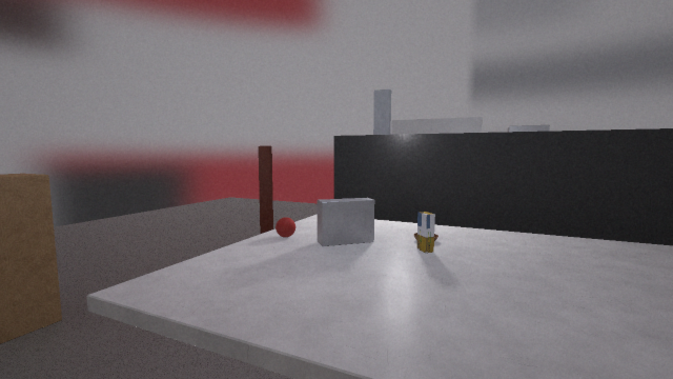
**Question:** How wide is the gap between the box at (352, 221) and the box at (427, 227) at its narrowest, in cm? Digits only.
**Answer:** 11.8

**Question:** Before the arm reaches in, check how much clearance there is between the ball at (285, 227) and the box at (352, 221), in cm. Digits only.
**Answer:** 7.7

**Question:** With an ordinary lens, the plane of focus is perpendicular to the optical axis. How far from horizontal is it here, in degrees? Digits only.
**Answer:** 84

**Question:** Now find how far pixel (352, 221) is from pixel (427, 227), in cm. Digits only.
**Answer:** 19.0

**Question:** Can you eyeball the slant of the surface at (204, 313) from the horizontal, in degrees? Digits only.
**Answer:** 0

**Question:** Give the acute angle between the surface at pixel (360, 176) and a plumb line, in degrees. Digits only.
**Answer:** 0

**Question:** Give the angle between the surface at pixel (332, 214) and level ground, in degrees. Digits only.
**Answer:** 90

